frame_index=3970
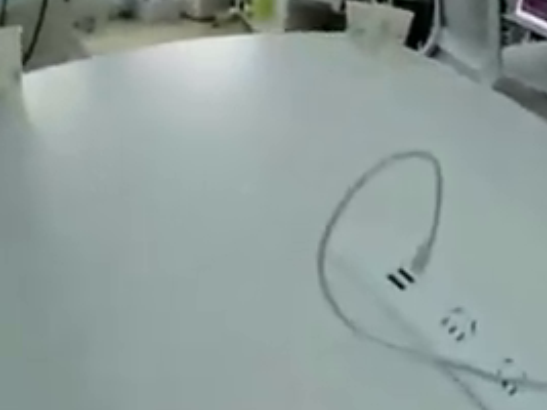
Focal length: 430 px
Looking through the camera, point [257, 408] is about 16.5 cm away.
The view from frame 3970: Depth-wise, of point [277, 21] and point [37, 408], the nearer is point [37, 408].
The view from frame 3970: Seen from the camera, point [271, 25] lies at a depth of 360.0 cm.
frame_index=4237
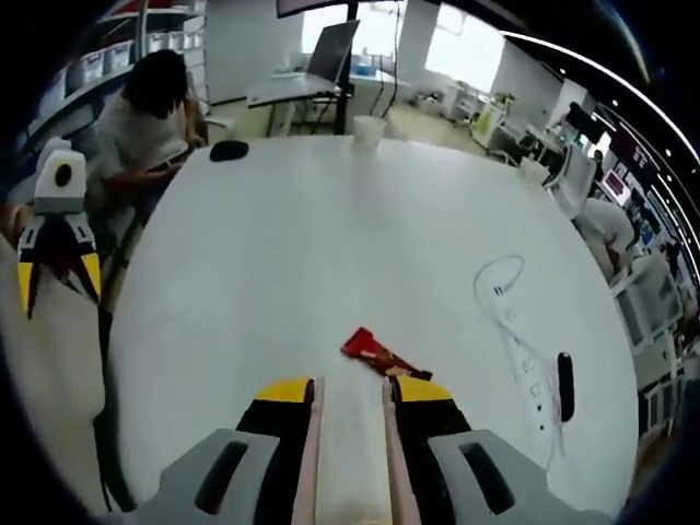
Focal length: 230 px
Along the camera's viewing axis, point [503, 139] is 254.7 cm out.
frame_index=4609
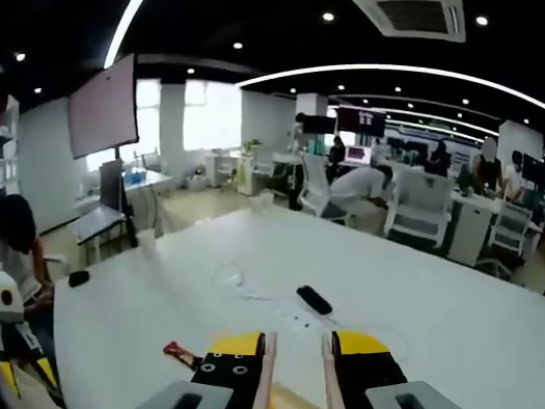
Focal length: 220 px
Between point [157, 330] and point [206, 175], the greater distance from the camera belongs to point [206, 175].
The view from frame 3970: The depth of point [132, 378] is 16.7 cm.
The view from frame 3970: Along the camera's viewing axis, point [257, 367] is 18.1 cm out.
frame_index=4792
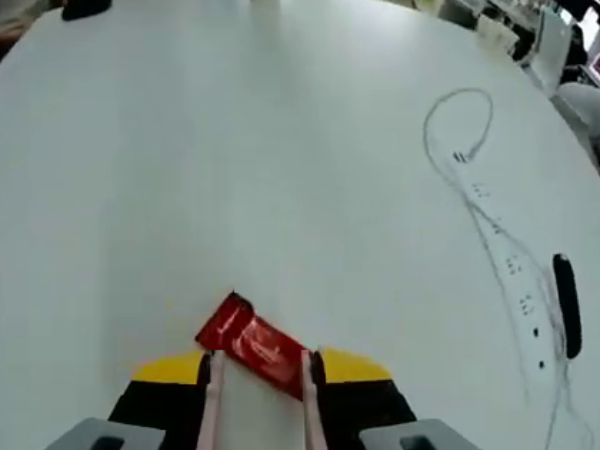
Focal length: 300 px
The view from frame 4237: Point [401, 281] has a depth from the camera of 30.0 cm.
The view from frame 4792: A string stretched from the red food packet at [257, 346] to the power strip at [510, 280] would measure 23.4 cm.
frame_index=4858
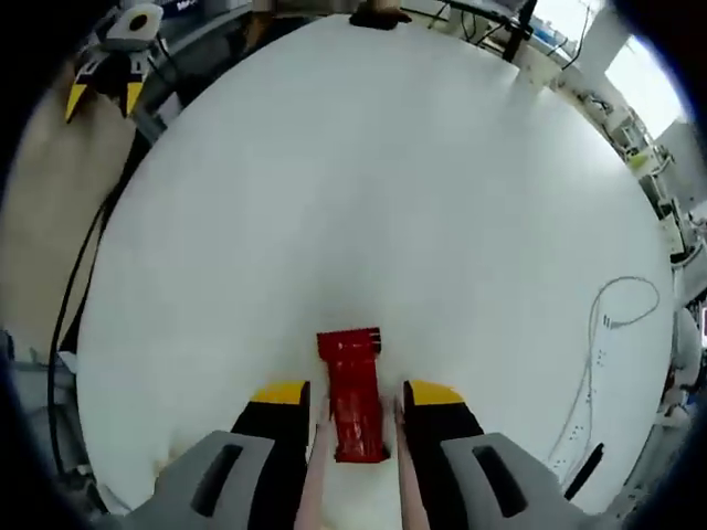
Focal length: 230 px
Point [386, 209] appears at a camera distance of 16.1 cm.
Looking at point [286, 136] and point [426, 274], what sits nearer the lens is point [426, 274].
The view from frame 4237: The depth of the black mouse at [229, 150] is 42.5 cm.
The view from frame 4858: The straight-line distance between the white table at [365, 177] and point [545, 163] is 21.8 cm.
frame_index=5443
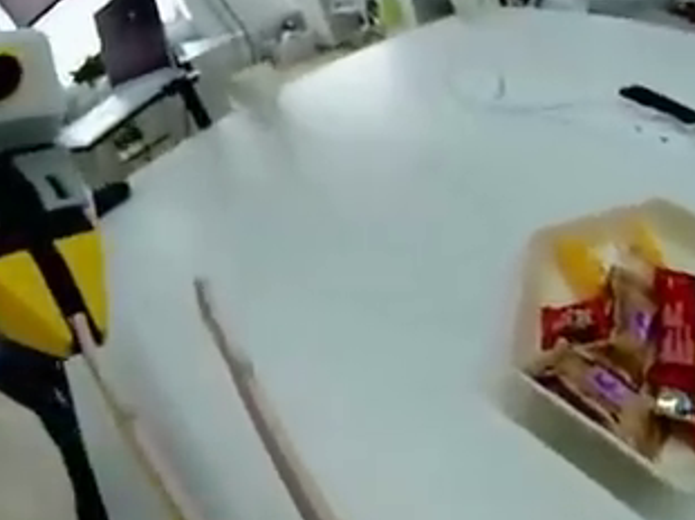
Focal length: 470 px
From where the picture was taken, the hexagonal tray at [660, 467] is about 17.7 cm away.
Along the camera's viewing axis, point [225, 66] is 234.1 cm out.
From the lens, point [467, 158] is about 47.8 cm away.
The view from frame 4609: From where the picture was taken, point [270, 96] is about 601.0 cm away.
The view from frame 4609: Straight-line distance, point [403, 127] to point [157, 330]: 669.8 cm.
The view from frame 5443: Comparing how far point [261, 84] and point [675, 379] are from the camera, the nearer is point [675, 379].
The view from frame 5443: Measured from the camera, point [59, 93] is 19.7 cm away.
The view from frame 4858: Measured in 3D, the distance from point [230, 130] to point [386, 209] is 18.2 cm.
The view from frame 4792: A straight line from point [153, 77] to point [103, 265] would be 20.5 cm long.
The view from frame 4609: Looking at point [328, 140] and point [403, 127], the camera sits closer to point [328, 140].
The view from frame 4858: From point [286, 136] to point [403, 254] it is 14.7 cm.
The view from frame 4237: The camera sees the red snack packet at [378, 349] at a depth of 23.2 cm.
